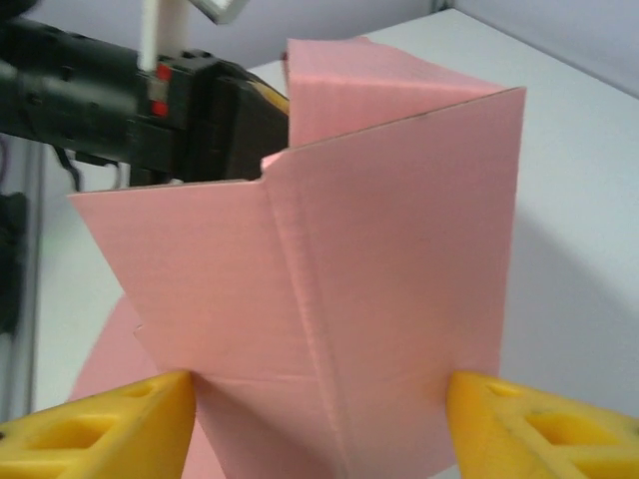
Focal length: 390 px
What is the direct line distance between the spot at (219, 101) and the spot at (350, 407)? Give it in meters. Straight line: 0.154 meters.
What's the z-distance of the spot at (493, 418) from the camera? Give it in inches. The camera is 2.8 inches from the spot at (493, 418).
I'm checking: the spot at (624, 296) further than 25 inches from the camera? No
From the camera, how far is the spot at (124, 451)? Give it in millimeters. The depth is 62 millimeters.
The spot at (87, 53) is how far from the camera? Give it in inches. It's 7.1 inches away.
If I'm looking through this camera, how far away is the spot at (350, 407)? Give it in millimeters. That's 93 millimeters.
